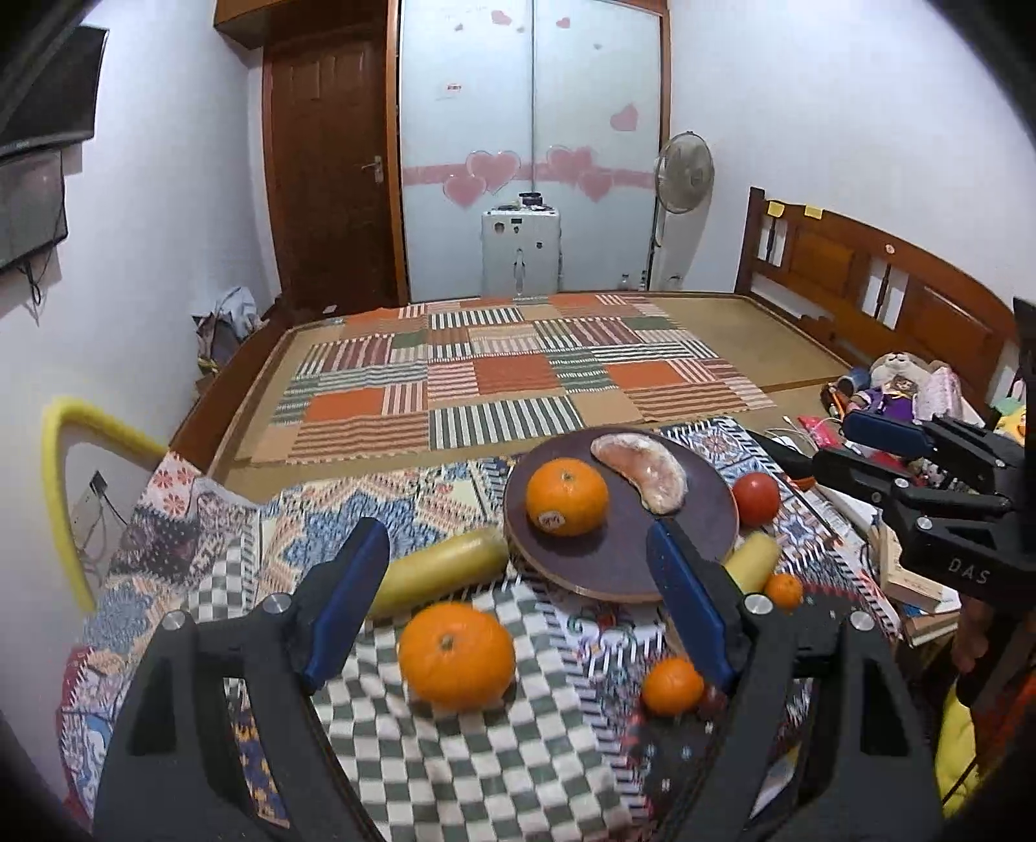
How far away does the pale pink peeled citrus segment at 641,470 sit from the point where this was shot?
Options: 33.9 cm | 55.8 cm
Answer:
33.9 cm
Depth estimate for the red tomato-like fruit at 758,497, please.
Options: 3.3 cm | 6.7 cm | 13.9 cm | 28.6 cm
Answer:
28.6 cm
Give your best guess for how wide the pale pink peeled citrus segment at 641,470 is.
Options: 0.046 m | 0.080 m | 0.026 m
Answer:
0.046 m
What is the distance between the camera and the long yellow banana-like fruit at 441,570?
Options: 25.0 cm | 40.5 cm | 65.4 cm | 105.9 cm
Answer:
25.0 cm
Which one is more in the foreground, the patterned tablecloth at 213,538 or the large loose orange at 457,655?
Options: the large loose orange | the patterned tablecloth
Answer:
the large loose orange
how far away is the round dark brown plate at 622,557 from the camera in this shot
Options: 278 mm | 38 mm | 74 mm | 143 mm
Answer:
278 mm
